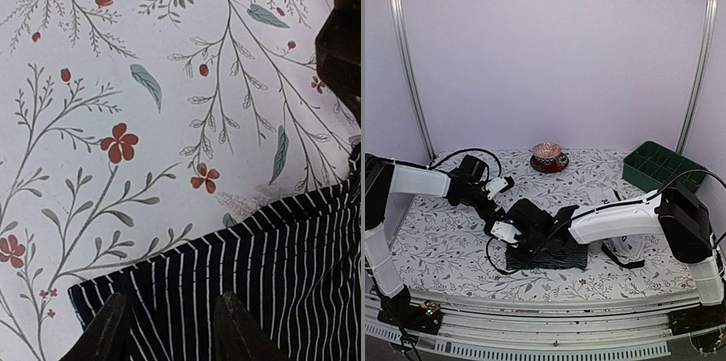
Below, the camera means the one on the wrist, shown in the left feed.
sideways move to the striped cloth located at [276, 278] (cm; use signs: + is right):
5
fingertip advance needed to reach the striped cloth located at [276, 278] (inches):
1
